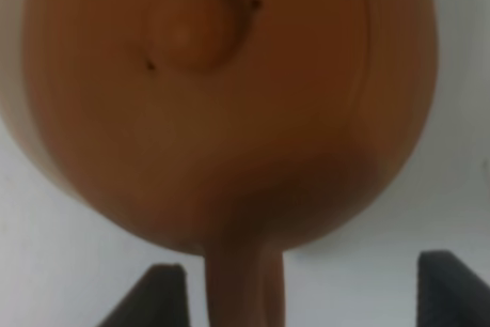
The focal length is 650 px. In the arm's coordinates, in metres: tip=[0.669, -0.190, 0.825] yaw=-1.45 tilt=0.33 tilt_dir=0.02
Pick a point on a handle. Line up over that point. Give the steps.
Handle: pixel (246, 294)
Where the gripper would land: (280, 263)
Error right in the picture ≈ -0.008 m
Error up in the picture ≈ -0.006 m
Picture right, in the arm's axes = (cos(yaw), sin(yaw)) = (cos(-1.45), sin(-1.45)) = (0.121, -0.993)
Picture up, in the arm's axes = (-sin(yaw), cos(yaw)) = (0.993, 0.121)
Move = error right · picture right + error up · picture up = -0.008 · (0.121, -0.993) + (-0.006) · (0.993, 0.121) = (-0.007, 0.007) m
New position = tip + move = (0.669, -0.190) + (-0.007, 0.007) = (0.662, -0.183) m
Length of the move = √((-0.007)² + 0.007²) = 0.010 m
Lined up already (within 0.02 m)? 0.010 < 0.02, so yes
